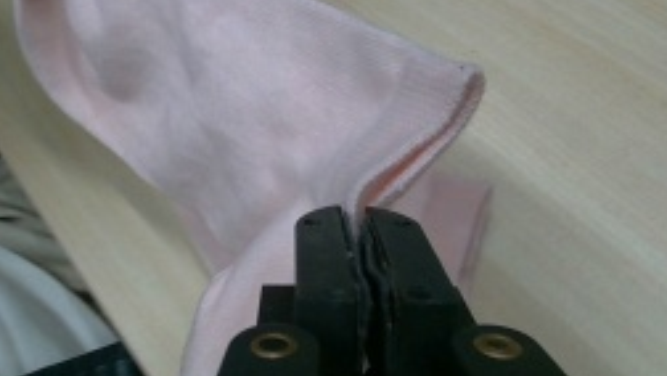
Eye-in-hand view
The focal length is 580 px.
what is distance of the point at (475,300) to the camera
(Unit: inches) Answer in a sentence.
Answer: The depth is 7.0 inches.
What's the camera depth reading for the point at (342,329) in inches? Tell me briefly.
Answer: Depth: 3.0 inches.
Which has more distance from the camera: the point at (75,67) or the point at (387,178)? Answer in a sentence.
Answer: The point at (75,67) lies farther out.
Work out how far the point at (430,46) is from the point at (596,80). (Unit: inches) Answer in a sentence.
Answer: They're about 2.3 inches apart.
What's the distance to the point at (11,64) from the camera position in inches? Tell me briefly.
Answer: Looks like 10.4 inches.
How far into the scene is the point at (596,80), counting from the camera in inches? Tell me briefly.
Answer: Roughly 8.0 inches.
